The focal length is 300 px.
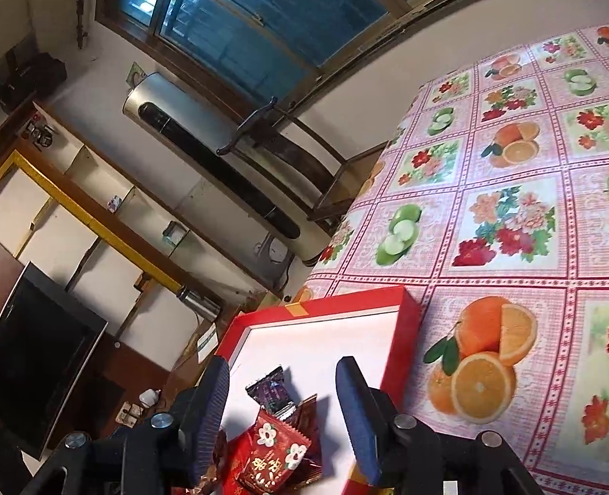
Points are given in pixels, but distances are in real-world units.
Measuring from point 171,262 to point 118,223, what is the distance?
0.435 metres

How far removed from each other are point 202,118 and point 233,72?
0.461 meters

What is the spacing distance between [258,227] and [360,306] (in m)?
2.014

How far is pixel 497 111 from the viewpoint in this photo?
31.4 cm

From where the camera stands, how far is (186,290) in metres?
1.716

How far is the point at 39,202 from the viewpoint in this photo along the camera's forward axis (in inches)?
55.14

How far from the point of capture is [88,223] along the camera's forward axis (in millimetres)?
1552

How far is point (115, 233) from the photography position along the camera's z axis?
63.72 inches

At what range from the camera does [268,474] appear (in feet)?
0.530

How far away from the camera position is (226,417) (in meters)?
0.289

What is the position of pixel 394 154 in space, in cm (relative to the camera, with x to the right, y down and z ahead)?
(14.0, -14.5, 43.8)

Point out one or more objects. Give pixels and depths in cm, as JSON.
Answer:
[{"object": "purple packet", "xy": [270, 389], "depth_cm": 25.1}, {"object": "red flowered packet", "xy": [272, 453], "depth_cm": 17.2}, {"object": "fruit-and-flower oilcloth", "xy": [529, 220], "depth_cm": 19.3}]

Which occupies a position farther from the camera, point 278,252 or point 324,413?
point 278,252

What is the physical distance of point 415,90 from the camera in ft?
3.781

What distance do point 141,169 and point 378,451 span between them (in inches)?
84.61

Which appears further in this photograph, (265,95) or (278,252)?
(278,252)

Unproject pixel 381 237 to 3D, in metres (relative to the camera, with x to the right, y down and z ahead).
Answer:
(0.086, -0.012, 0.331)

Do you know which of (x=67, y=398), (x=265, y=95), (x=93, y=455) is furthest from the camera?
(x=265, y=95)
